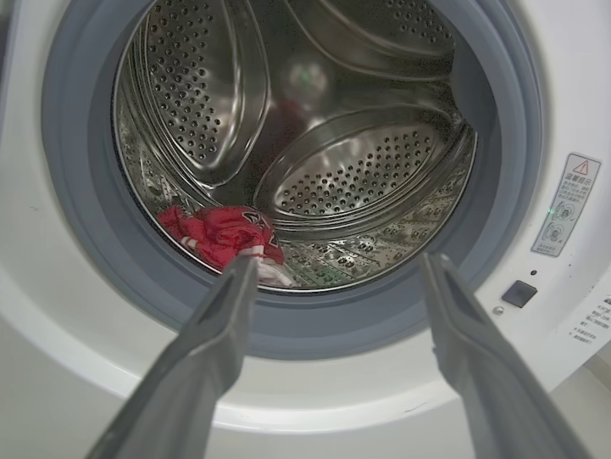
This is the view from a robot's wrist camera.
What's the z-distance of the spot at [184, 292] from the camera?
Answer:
37.3 cm.
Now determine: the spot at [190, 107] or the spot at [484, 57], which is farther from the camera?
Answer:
The spot at [190, 107].
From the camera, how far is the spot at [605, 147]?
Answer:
27.2 cm.
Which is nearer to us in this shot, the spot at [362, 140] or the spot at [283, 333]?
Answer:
The spot at [283, 333].
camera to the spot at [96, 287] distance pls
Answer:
35.3 cm.
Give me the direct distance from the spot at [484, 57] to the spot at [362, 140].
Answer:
44.1 cm.
